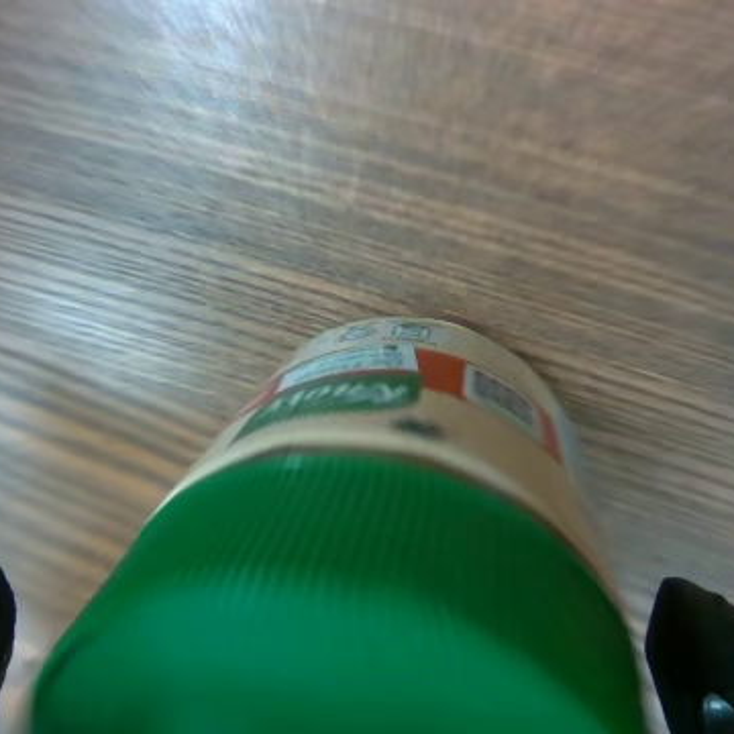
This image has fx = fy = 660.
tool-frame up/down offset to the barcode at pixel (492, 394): up: 1.0 inches
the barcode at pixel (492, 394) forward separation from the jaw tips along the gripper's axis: 0.6 inches
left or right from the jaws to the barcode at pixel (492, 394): right
